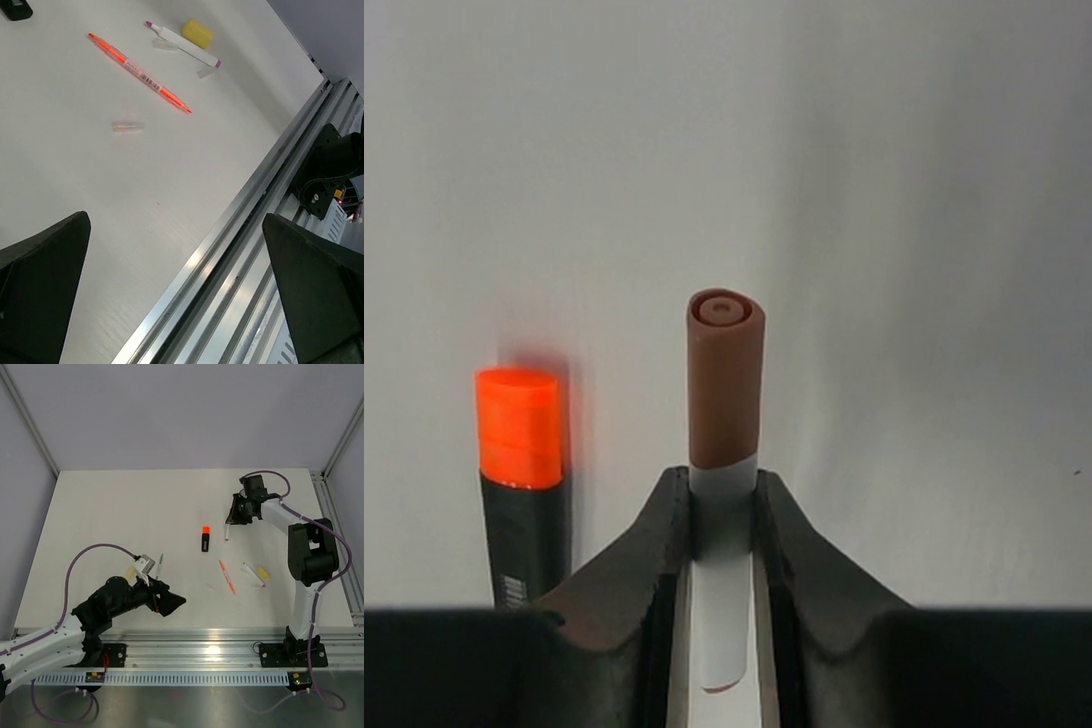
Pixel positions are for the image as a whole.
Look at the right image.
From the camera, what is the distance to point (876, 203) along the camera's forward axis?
0.536 feet

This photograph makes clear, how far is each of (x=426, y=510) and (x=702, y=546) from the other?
0.151m

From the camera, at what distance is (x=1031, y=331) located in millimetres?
158

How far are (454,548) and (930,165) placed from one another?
0.657ft

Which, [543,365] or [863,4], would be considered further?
[543,365]

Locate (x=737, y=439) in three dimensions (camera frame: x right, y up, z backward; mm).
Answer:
(2, -14, -126)

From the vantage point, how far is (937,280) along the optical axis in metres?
0.163

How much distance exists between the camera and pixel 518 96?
19.0cm

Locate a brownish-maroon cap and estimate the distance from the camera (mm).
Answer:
(726, 392), 121 mm

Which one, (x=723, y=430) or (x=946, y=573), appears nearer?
(x=723, y=430)

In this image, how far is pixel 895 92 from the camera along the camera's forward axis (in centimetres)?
15.6

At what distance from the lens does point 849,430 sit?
0.181 m

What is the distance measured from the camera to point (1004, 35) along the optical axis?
0.145m

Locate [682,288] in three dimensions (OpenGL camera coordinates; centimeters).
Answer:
(-1.2, 2.0, -18.8)

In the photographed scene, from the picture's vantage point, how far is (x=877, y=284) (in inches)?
6.63

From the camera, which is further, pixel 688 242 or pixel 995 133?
pixel 688 242

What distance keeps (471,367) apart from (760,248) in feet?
0.340

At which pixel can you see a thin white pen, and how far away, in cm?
(720,573), 14.2 cm

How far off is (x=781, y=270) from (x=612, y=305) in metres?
0.050
